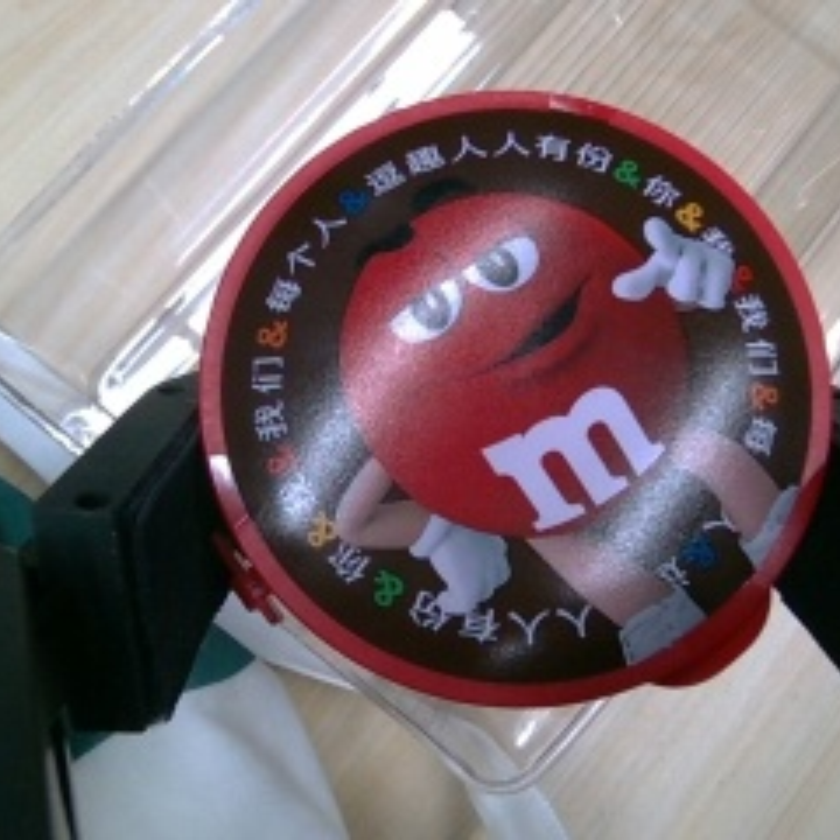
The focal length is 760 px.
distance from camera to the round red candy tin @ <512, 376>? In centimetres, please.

8.3cm

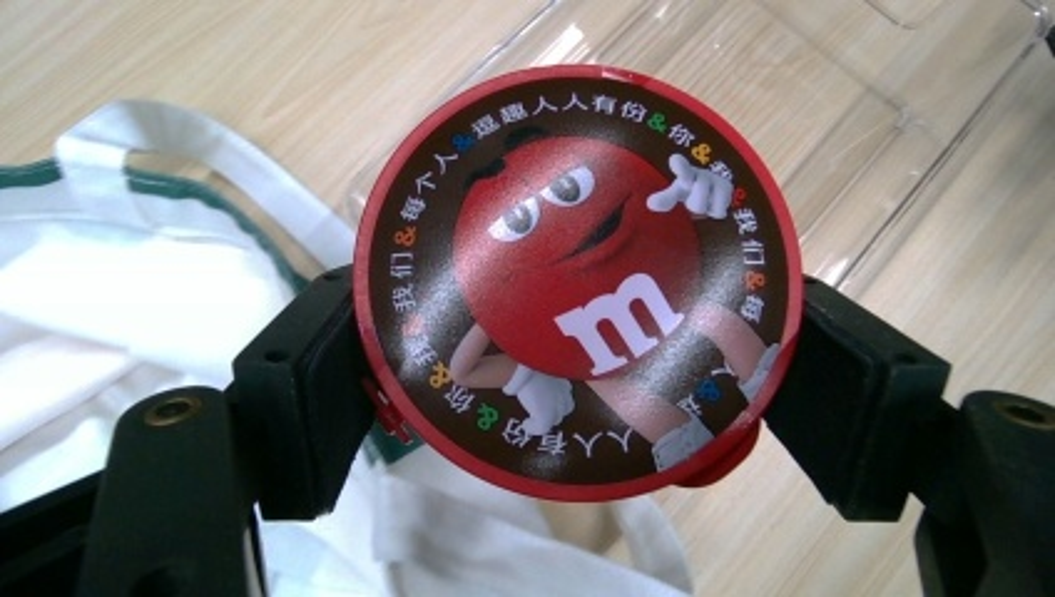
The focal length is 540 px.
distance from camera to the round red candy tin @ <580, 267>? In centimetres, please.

8.4cm

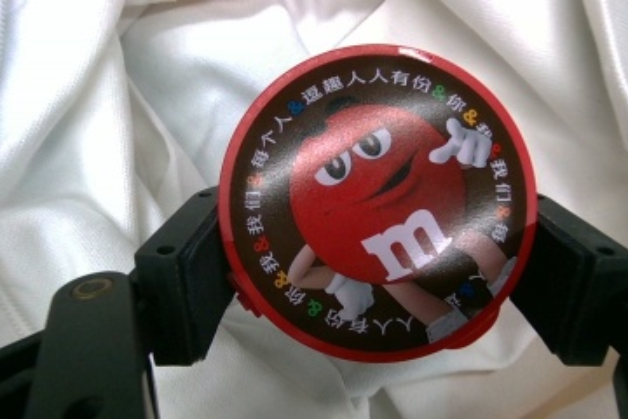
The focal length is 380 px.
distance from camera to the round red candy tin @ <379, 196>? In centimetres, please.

8.1cm

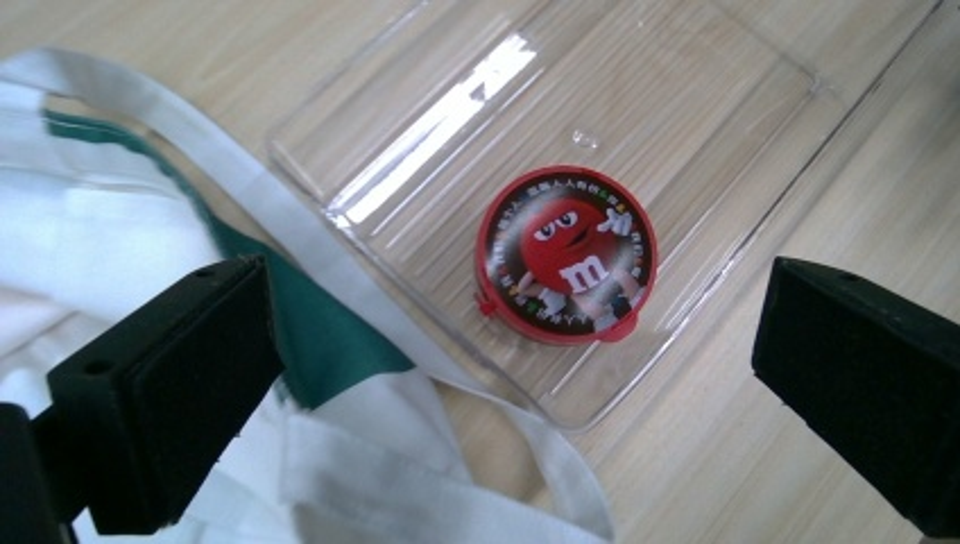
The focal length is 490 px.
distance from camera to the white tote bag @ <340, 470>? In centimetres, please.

14.2cm

